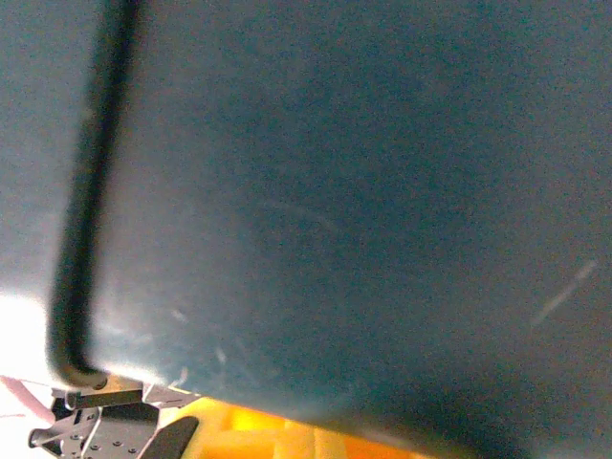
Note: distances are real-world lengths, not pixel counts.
The estimated distance from pixel (258, 388) to pixel (102, 428) is 237 millimeters.
Between pixel (102, 428) and pixel (355, 163), the nearer to the camera turns out to be pixel (355, 163).
The camera's distance to pixel (353, 397) comes out to 49 millimeters.
The Euclidean distance from pixel (353, 397) to pixel (258, 249) measures 24 millimeters.
Pixel (393, 178) has a depth from the camera of 42 millimeters.
Pixel (355, 163) lies at a distance from pixel (393, 178) of about 5 millimeters.
From the viewpoint of this photo, pixel (369, 400) is 49 millimeters away.
Pixel (258, 249) sits 45 millimeters from the camera.
